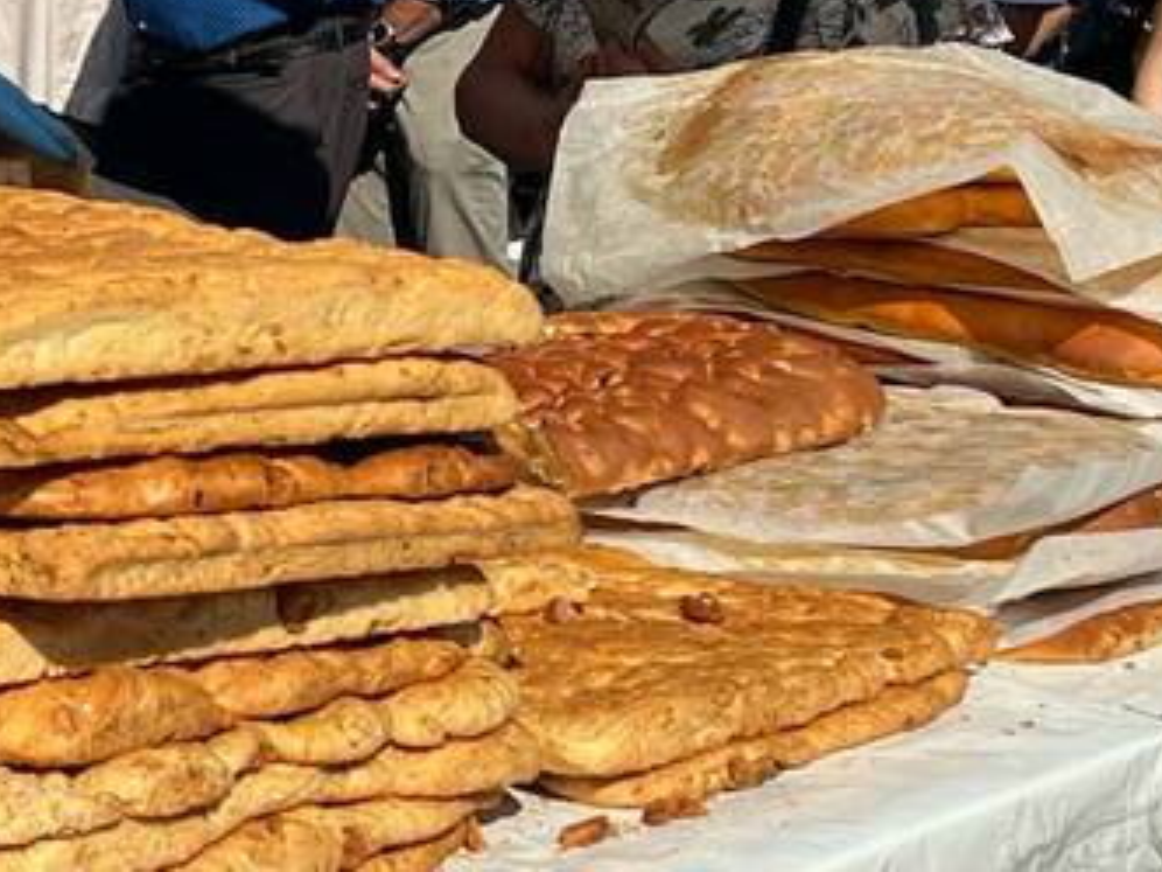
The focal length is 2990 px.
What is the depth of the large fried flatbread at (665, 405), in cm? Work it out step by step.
Opposite edges: (517, 447), (868, 365)
Actual size ≈ 31.0 cm
Size in pixels = √((868 − 517)² + (447 − 365)²) = 360 px
Depth = focal length × actual size ÷ size in pixels = 2990 × 31.0 ÷ 360 = 257.5 cm
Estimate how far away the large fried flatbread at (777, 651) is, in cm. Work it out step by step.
Opposite edges: (540, 759), (993, 626)
Actual size ≈ 34.4 cm
Size in pixels = √((993 − 540)² + (759 − 626)²) = 472 px
Depth = focal length × actual size ÷ size in pixels = 2990 × 34.4 ÷ 472 = 217.9 cm
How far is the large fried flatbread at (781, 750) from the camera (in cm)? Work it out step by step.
Opposite edges: (546, 793), (968, 682)
Actual size ≈ 30.3 cm
Size in pixels = √((968 − 546)² + (793 − 682)²) = 436 px
Depth = focal length × actual size ÷ size in pixels = 2990 × 30.3 ÷ 436 = 207.8 cm
